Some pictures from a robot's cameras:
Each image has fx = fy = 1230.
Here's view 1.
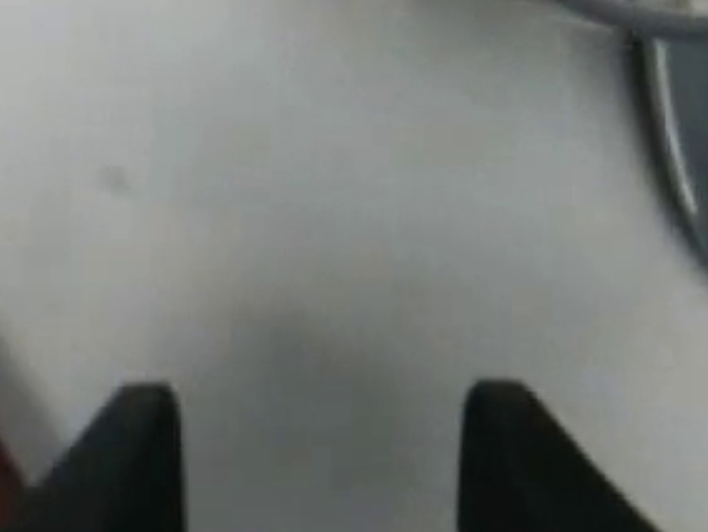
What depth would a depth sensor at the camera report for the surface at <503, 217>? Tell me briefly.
Roughly 20.4 cm.
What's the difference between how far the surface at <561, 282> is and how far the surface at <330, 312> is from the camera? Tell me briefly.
Around 3.0 cm deeper.
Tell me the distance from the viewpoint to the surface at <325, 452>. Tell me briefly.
Around 19.4 cm.
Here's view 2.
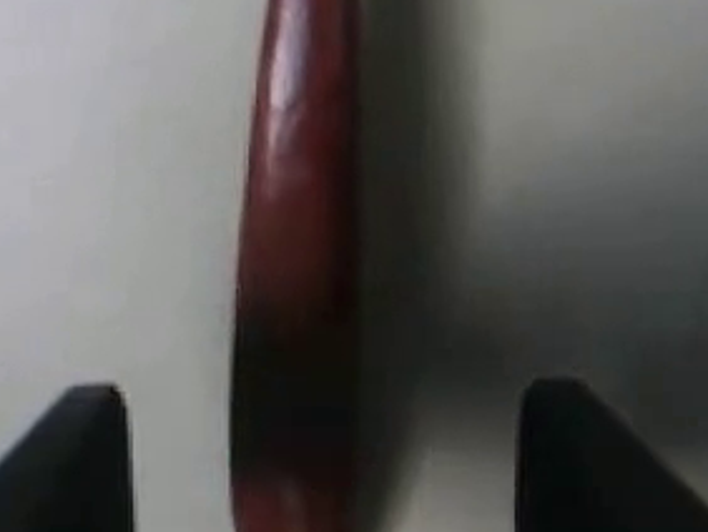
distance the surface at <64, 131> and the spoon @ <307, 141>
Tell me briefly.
approx 3.1 cm
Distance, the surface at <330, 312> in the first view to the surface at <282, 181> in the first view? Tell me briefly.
Close to 2.3 cm.
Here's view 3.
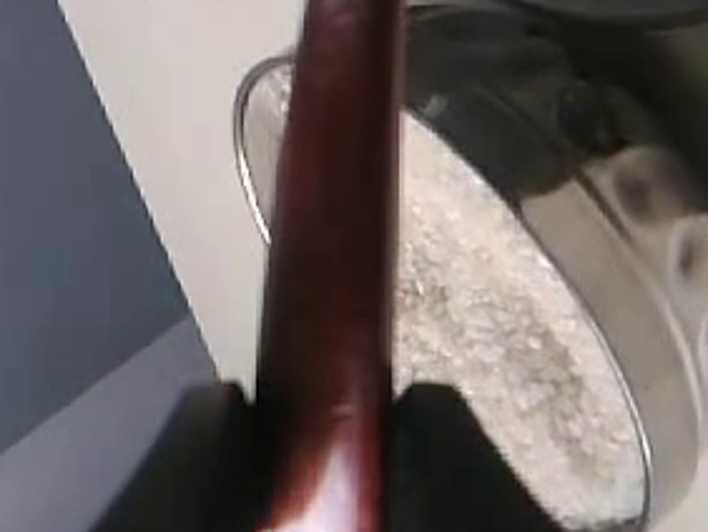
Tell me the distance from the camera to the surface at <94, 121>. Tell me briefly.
Roughly 98.1 cm.
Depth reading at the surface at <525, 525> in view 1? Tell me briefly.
Looks like 9.3 cm.
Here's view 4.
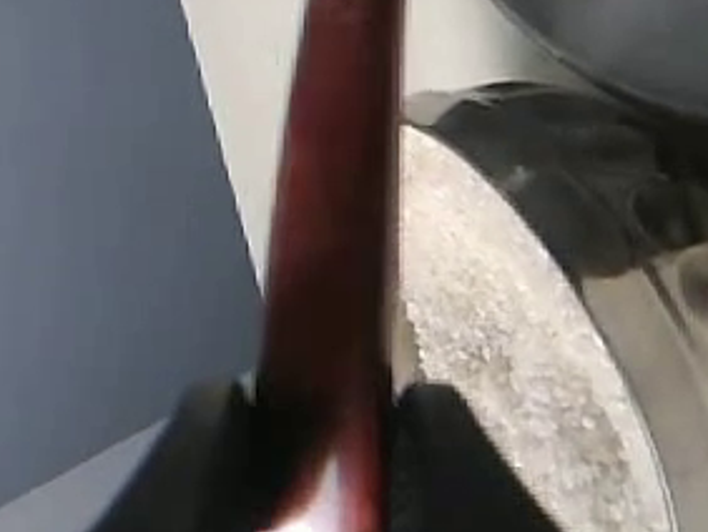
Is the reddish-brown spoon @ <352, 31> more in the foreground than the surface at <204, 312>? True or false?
true
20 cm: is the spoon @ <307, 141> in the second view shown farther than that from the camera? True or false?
false
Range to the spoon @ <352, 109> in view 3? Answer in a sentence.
The spoon @ <352, 109> in view 3 sits about 11.0 cm away.
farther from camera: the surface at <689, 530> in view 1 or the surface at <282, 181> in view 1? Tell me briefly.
The surface at <689, 530> in view 1, by depth.
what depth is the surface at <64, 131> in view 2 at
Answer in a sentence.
The surface at <64, 131> in view 2 sits about 13.4 cm away.
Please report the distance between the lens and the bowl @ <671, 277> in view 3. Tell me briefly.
24.1 cm from the camera.
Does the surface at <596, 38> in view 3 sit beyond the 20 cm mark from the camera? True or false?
true
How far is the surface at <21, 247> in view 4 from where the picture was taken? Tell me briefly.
96.6 cm or so.
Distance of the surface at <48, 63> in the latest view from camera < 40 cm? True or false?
false
